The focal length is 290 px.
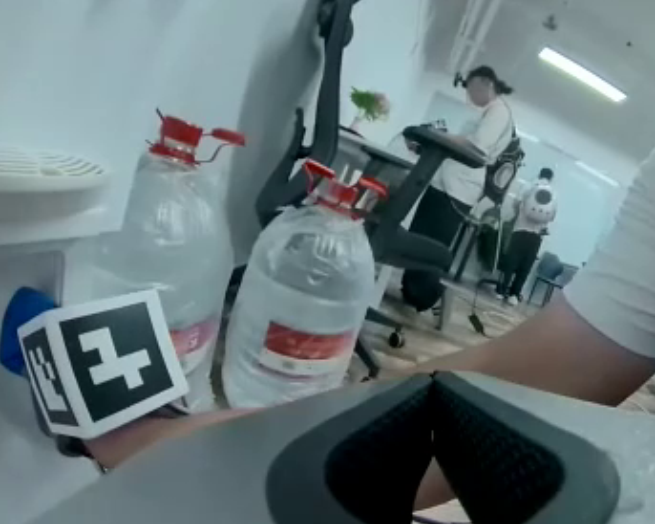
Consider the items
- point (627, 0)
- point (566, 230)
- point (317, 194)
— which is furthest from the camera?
point (566, 230)

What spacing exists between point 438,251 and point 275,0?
0.857 m

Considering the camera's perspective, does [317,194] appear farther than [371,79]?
No

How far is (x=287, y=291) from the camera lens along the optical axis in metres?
0.529

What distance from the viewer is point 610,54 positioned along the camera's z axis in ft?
5.730

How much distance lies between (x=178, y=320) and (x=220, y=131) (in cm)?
32.4

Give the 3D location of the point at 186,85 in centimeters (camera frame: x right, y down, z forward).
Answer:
(-33.3, -36.4, 58.2)

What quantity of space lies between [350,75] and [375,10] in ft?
1.259

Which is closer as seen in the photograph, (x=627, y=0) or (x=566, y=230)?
(x=627, y=0)

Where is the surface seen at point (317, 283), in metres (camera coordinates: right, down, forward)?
(-0.017, 0.038, 0.526)

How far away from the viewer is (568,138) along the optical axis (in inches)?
118.49

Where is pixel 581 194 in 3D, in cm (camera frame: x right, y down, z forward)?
(359.3, -93.5, 298.9)

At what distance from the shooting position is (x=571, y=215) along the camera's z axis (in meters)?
3.087

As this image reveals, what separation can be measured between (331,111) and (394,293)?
1.188 metres

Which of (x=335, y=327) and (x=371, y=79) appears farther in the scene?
(x=371, y=79)

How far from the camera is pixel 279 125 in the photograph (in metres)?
1.026

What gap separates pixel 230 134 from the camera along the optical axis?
0.499 meters

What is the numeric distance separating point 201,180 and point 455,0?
349.5 centimetres

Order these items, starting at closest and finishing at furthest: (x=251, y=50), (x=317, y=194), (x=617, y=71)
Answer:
(x=317, y=194) < (x=251, y=50) < (x=617, y=71)

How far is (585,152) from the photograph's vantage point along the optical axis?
2962 millimetres

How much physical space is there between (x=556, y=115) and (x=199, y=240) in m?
4.717

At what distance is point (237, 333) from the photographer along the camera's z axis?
59.4 centimetres

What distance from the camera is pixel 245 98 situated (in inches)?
31.00
